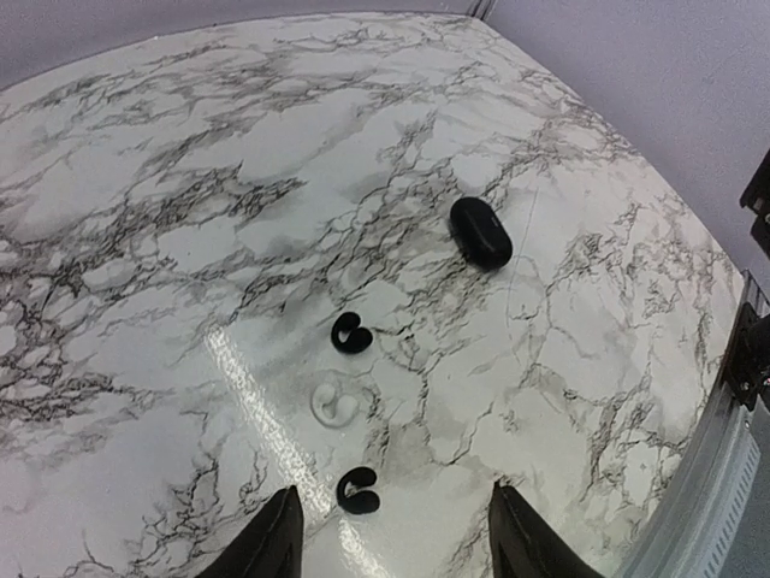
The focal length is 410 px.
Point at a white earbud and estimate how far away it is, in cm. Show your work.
Position in the image: (335, 410)
Edges: (312, 396), (353, 418)
Span in pixels = sqrt((353 - 312)**2 + (418 - 396)**2) = 47 px
Actual span ~ 2.7 cm
Depth = focal length * actual span / span in pixels = 410 * 2.7 / 47 = 23.6 cm
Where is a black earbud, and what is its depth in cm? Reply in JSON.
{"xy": [362, 502], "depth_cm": 19.9}
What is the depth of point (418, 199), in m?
0.336
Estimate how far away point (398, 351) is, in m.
0.260
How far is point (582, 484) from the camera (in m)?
0.246
